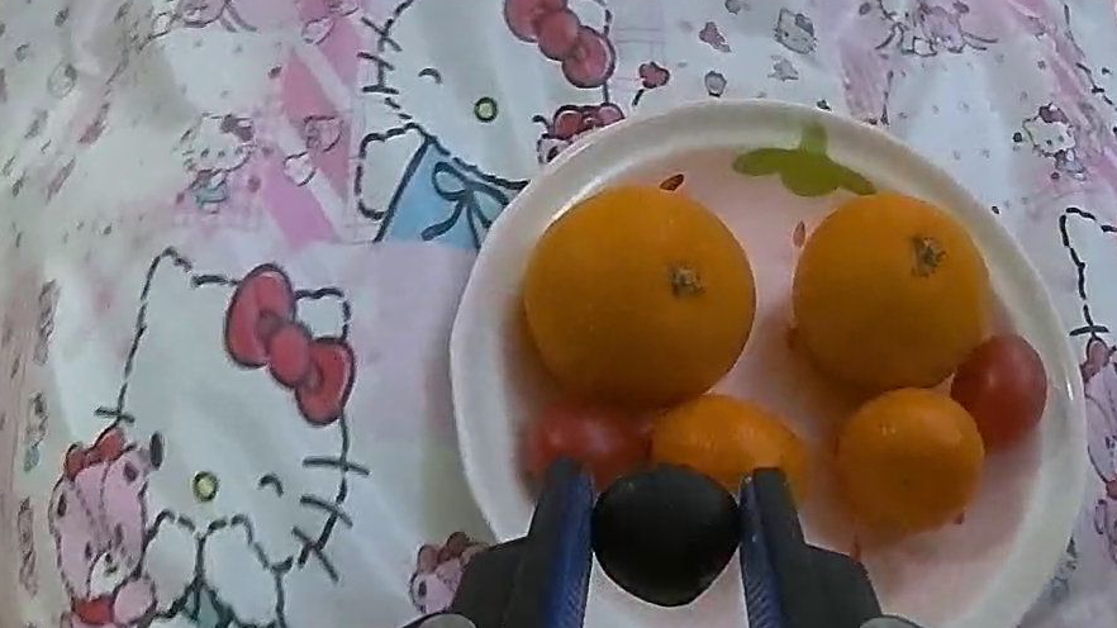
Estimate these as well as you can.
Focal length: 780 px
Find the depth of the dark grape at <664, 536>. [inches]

4.4 in

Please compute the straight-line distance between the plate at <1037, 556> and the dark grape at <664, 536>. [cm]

15.2 cm

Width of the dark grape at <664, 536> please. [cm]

2.2 cm

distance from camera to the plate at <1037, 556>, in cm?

20.5 cm

